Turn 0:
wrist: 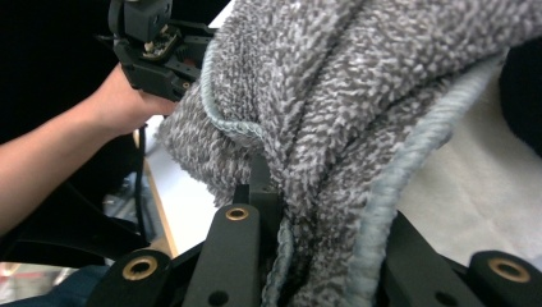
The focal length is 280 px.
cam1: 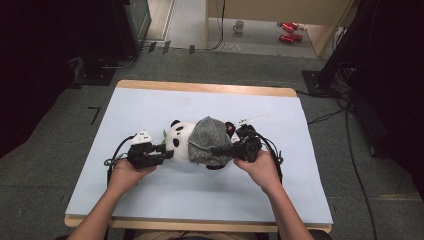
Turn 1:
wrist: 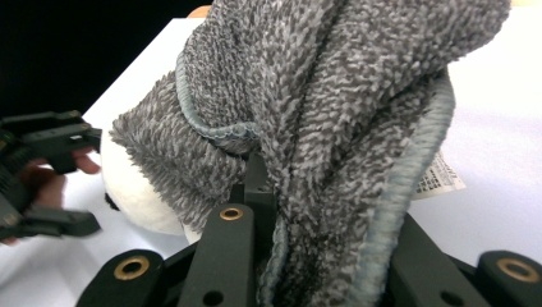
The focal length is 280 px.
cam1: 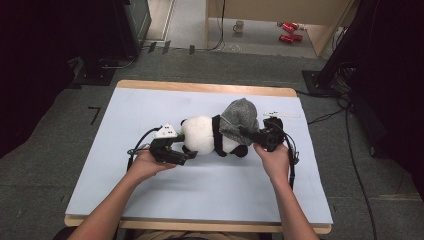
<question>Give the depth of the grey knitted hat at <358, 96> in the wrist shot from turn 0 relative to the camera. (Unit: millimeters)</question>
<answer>Somewhere near 66 millimetres.</answer>
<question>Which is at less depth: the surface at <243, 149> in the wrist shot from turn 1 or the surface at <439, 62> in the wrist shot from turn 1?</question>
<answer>It looks like the surface at <439, 62> in the wrist shot from turn 1 is nearer.</answer>
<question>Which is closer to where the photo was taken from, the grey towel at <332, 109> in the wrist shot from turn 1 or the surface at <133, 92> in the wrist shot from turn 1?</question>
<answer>The grey towel at <332, 109> in the wrist shot from turn 1, by the look of it.</answer>
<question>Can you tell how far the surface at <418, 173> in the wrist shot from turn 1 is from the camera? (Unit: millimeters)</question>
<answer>It's 63 millimetres away.</answer>
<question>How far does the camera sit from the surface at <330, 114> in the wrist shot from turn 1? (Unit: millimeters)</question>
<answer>Its depth is about 67 millimetres.</answer>
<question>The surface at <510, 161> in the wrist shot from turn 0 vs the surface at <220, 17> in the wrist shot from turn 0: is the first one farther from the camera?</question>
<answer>No</answer>
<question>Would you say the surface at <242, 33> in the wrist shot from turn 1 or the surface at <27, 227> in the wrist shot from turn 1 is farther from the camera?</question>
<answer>The surface at <27, 227> in the wrist shot from turn 1, it's more distant.</answer>
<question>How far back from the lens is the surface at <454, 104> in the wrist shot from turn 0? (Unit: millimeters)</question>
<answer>I'd estimate 65 millimetres.</answer>
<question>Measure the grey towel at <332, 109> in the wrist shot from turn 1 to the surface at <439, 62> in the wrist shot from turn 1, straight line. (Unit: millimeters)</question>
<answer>approx 26 millimetres</answer>
